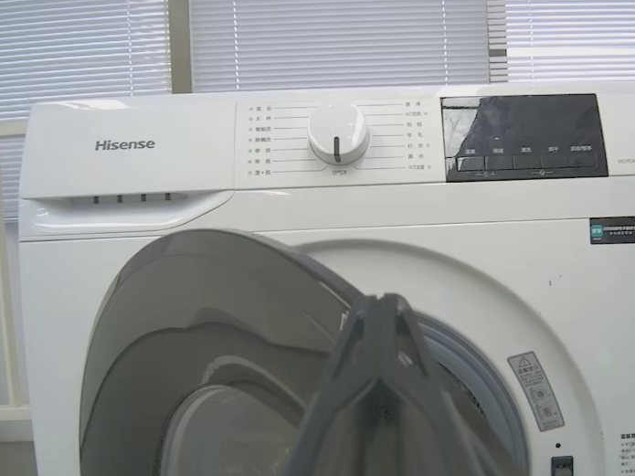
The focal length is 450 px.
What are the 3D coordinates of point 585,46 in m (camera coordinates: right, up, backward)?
(0.716, 0.518, -1.106)

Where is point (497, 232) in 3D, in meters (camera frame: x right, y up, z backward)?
(0.157, 0.004, -0.380)

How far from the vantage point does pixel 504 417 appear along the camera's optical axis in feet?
1.30

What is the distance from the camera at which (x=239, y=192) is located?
1.338 feet

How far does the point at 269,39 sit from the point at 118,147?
92.6 centimetres

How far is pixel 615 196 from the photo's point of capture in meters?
0.36

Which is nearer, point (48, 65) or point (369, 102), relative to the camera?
point (369, 102)

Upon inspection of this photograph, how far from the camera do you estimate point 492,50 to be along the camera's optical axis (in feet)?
3.76

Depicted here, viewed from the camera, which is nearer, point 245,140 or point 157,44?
point 245,140

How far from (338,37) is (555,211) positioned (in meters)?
0.98

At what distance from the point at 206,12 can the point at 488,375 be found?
120.6cm

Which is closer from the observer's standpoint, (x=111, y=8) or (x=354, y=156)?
(x=354, y=156)

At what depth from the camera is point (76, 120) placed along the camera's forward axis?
42.8 cm

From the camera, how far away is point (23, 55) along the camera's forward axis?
1315mm

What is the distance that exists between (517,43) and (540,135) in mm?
932

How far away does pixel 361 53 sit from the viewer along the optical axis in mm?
1196

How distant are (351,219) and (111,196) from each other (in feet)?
0.68

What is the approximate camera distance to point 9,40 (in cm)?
131.8

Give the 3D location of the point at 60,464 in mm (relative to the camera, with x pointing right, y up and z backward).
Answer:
(-221, -197, -430)

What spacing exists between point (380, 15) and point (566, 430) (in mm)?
1108

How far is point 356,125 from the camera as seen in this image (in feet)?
1.27
